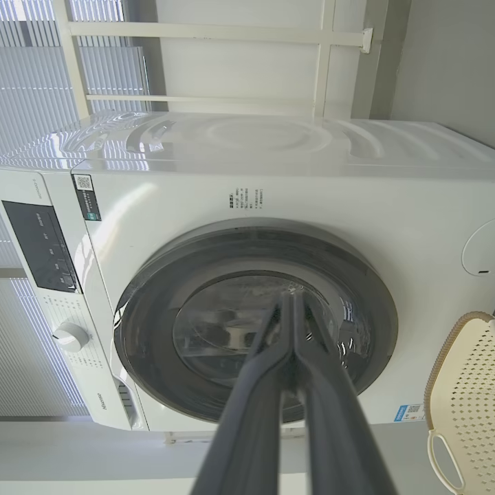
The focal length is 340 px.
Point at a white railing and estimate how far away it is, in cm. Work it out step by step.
Position in the image: (324, 36)
Edges: (64, 59), (328, 59)
Size in the image = 328 - 64 = 264 px
Real size ≈ 76.3 cm
Depth = focal length × real size / size in the image = 340 × 76.3 / 264 = 98.3 cm
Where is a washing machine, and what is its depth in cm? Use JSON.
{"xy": [180, 214], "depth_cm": 44.3}
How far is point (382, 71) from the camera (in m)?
0.97
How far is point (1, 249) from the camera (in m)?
1.34
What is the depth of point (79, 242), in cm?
46.4
